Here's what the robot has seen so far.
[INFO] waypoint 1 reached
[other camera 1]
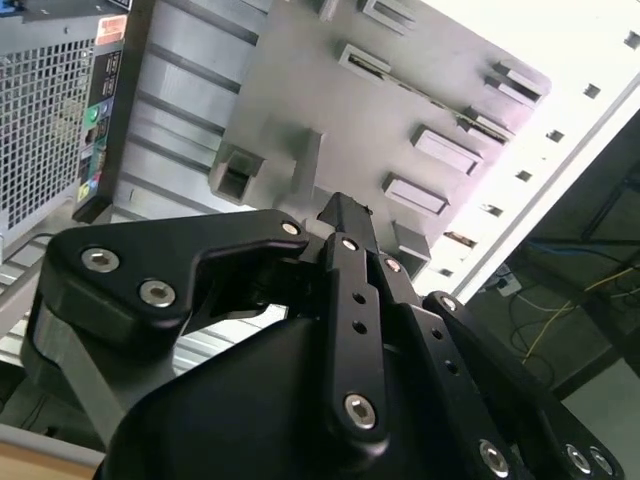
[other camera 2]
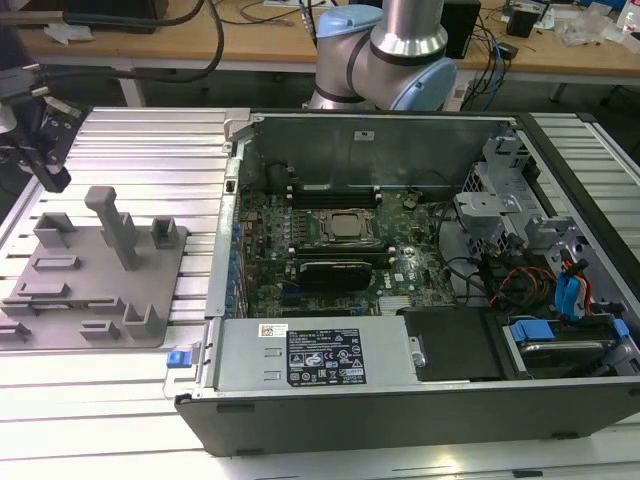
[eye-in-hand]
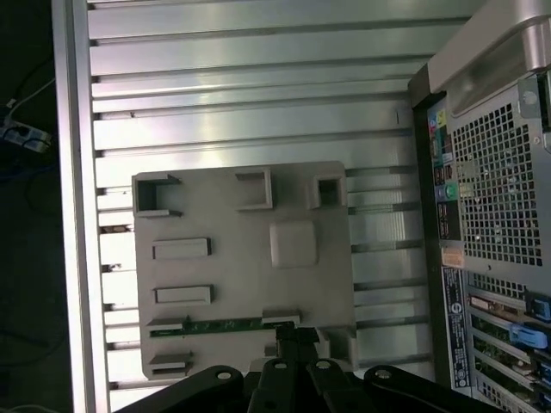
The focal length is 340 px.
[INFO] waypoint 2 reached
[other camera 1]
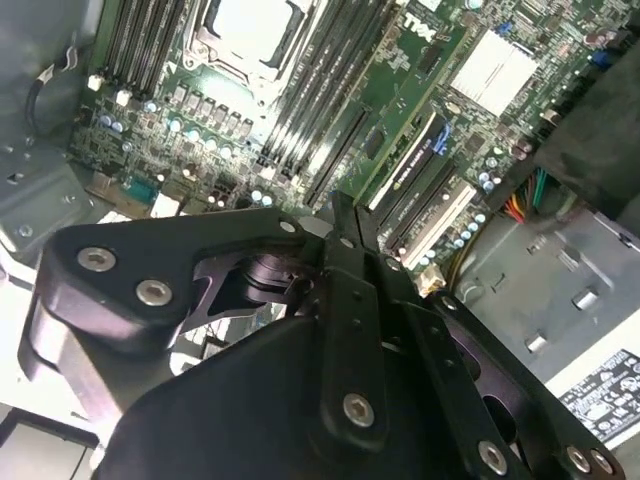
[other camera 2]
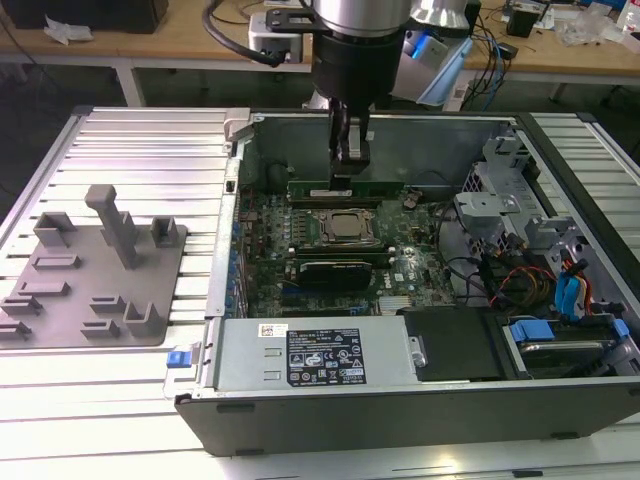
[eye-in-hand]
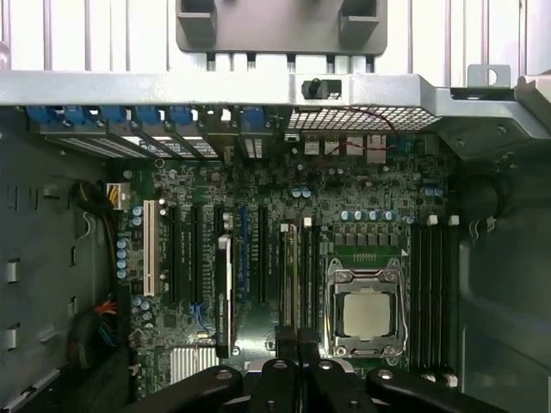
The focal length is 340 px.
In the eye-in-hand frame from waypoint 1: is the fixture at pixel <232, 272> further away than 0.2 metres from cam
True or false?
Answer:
True
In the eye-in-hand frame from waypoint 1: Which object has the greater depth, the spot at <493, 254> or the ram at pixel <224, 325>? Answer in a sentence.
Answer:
Between the ram at pixel <224, 325> and the spot at <493, 254>, the one that lies farther from the camera is the ram at pixel <224, 325>.
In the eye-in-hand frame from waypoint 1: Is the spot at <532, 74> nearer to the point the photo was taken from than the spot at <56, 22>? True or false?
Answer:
True
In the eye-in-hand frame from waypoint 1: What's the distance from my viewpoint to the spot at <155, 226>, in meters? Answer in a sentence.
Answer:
The spot at <155, 226> lies at roughly 0.344 metres from the camera.
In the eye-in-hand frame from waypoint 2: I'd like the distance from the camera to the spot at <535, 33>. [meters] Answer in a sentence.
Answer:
The z-distance from the camera to the spot at <535, 33> is 0.346 metres.
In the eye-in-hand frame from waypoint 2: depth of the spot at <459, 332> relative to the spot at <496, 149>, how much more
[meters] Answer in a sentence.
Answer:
The distance from the camera to the spot at <459, 332> exceeds that to the spot at <496, 149> by 0.091 metres.
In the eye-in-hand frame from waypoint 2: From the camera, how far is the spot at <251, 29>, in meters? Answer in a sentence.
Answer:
From where the picture was taken, the spot at <251, 29> is about 0.331 metres away.
